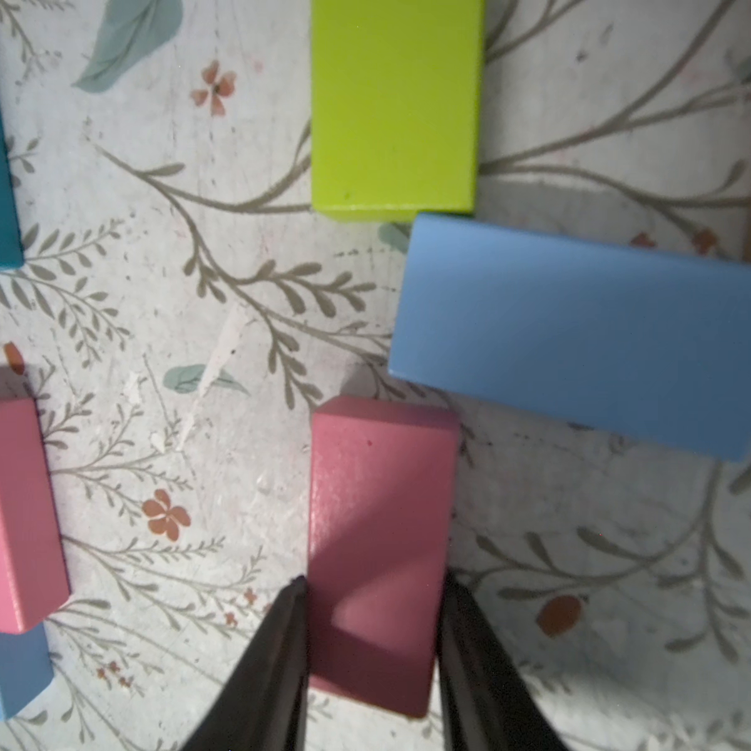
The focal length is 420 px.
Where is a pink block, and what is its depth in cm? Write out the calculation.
Position in the image: (382, 452)
Endpoints: (309, 549), (445, 563)
Size in pixels = sqrt((445 - 309)**2 + (563 - 549)**2) = 137 px
True size ~ 2.7 cm
Distance = focal length * true size / size in pixels = 420 * 2.7 / 137 = 8.3 cm
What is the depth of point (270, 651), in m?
0.072
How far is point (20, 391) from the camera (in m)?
0.124
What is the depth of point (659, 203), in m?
0.077
